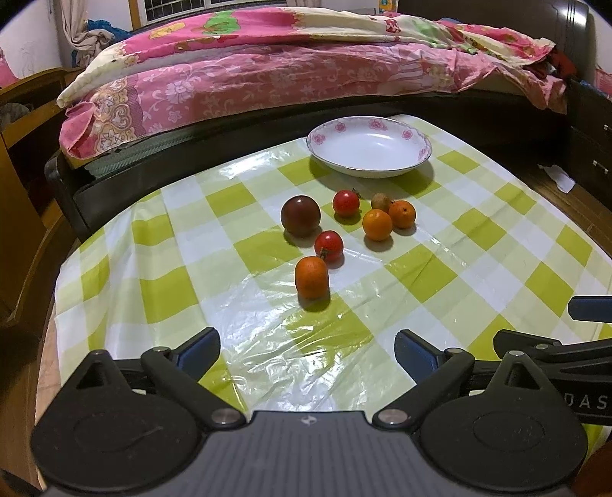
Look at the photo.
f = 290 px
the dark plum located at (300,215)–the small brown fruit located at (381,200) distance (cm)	10
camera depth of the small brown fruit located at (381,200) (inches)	12
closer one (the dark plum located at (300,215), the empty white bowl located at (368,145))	dark plum
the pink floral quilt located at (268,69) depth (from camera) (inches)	15
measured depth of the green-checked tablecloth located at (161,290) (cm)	26
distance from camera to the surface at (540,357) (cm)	10
